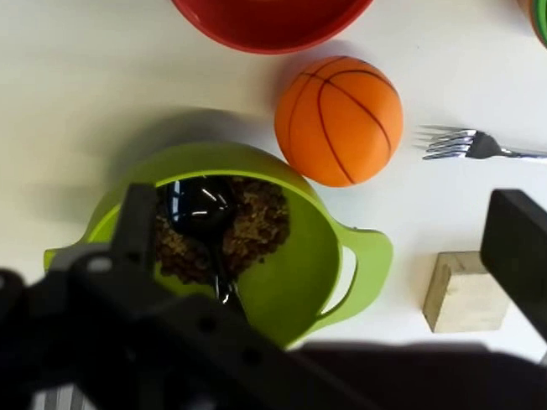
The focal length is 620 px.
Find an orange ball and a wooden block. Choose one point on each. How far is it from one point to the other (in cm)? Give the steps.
Orange ball: pixel (340, 121), depth ≈ 39.1 cm
Wooden block: pixel (461, 298), depth ≈ 54.6 cm
Offset in the image plane ≈ 20.7 cm
Depth offset = 54.6 − 39.1 = 15.5 cm
Total distance = √(offset in the image plane² + depth offset²) = √(20.7² + 15.5²) = 25.9 cm
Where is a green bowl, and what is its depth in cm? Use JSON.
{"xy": [298, 270], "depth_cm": 48.6}
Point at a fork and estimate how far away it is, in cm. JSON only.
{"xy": [537, 156], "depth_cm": 50.5}
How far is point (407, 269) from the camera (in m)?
0.557
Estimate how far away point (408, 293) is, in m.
0.572
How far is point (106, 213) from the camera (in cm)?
40.4
